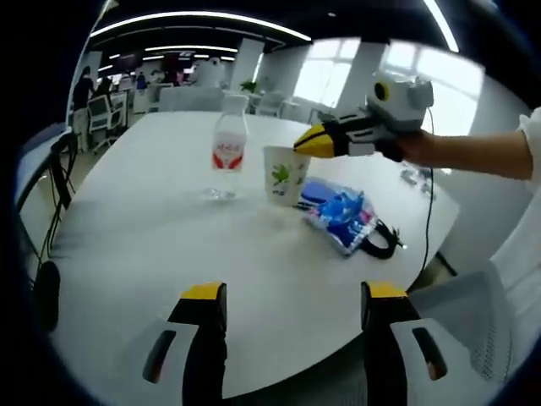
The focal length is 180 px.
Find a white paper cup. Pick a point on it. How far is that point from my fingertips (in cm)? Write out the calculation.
Where the fingertips would meet: pixel (283, 277), depth ≈ 12.4 cm
White paper cup: pixel (286, 167), depth ≈ 24.1 cm
Forward = object depth - fingertip depth = 24.1 - 12.4 = 11.7 cm
Right of the fingertips ≈ 0.1 cm
Down from the fingertips ≈ -10.7 cm
Straight-line distance = √(forward² + right² + down²) = √(11.7² + 0.1² + (-10.7)²) = 15.9 cm
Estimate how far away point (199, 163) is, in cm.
38.3
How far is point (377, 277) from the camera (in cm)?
25.5
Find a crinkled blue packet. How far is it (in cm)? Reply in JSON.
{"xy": [348, 217], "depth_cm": 30.8}
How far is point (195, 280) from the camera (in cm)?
17.8
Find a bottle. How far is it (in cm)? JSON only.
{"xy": [230, 128], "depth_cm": 22.9}
